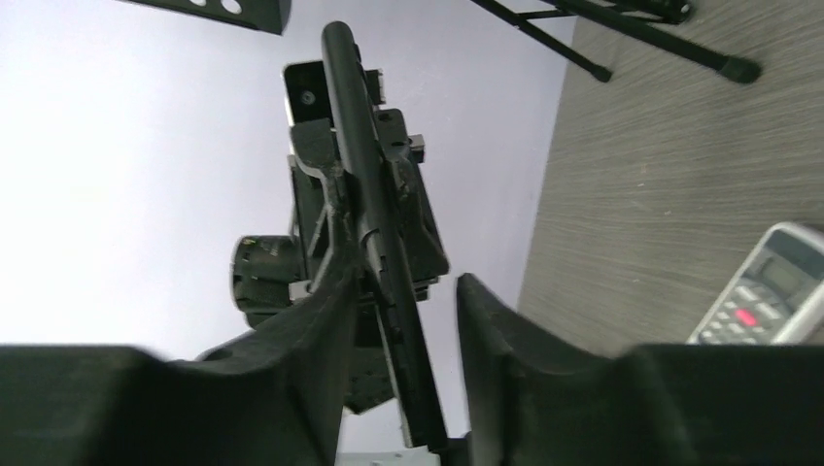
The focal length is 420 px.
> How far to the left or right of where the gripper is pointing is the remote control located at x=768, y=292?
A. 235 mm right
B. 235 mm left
A. 235 mm right
